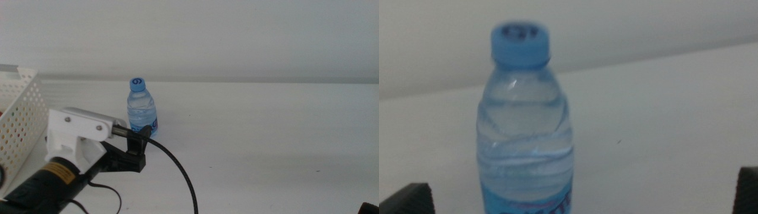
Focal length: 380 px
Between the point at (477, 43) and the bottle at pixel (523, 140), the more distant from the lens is the point at (477, 43).
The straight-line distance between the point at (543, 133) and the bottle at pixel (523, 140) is 1.3 centimeters.
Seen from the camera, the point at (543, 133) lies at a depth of 22.5 centimeters.
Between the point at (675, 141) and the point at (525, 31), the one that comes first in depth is the point at (525, 31).
